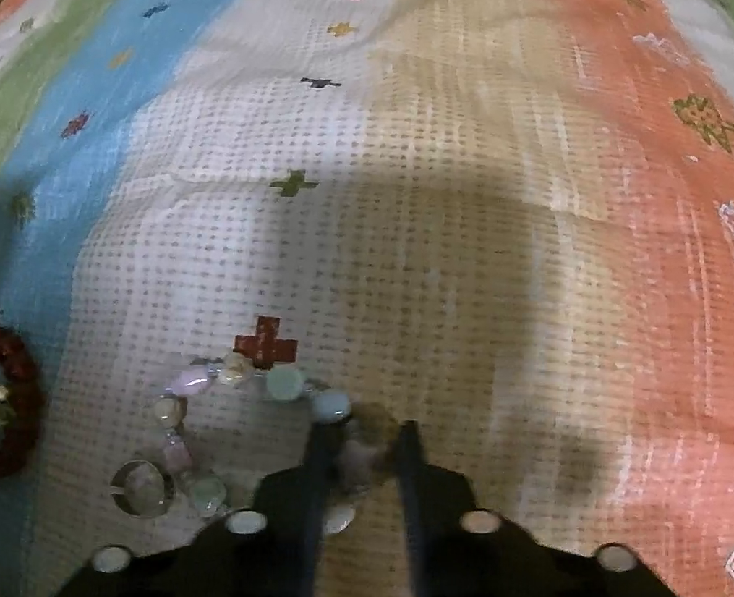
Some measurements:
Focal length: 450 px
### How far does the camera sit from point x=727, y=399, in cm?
about 11.5 cm

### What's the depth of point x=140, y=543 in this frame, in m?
about 0.109 m

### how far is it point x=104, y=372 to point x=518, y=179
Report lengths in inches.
about 6.3 in

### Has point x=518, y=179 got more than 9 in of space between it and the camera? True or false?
false

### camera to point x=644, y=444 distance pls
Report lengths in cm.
about 11.3 cm

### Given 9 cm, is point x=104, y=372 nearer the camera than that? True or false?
false

